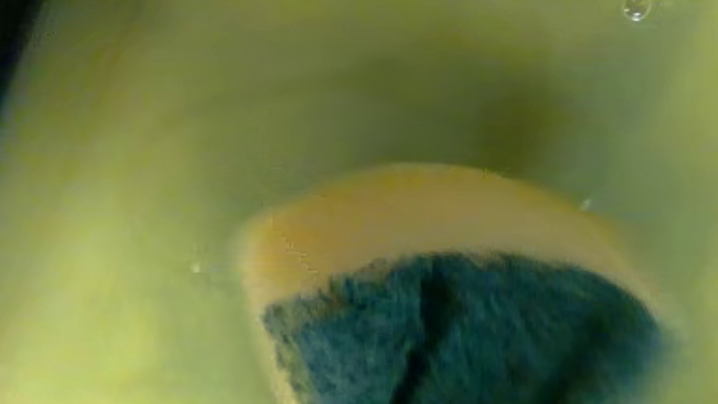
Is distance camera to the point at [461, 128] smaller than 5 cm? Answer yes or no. no
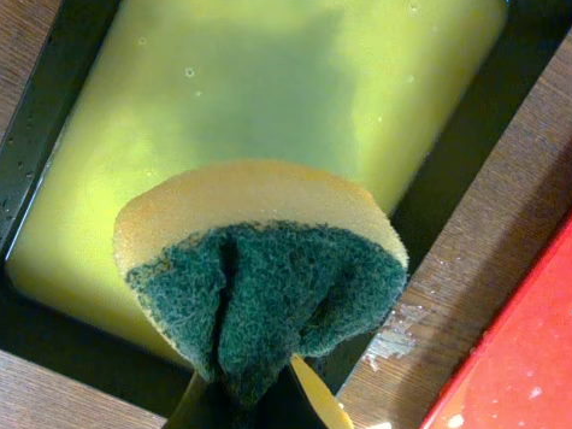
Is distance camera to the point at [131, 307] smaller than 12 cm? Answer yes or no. no
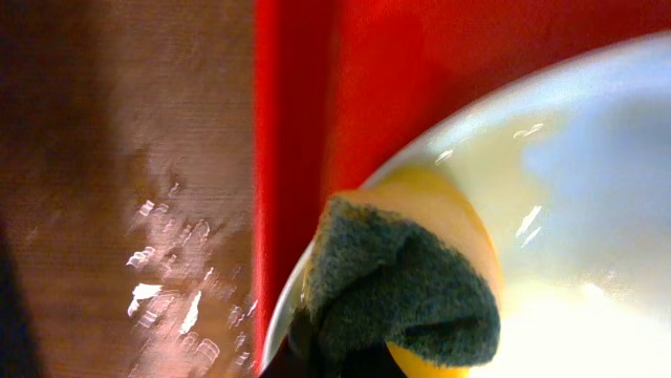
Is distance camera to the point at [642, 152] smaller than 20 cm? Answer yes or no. yes
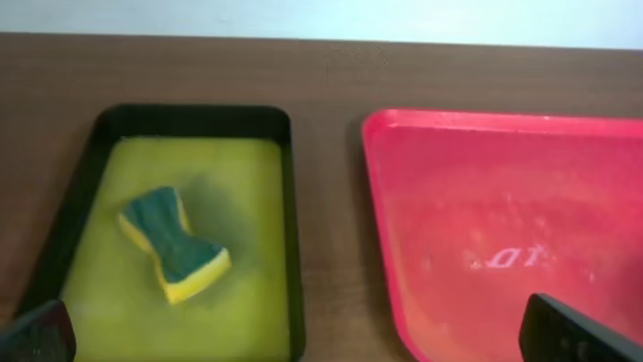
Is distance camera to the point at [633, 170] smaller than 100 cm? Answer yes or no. yes
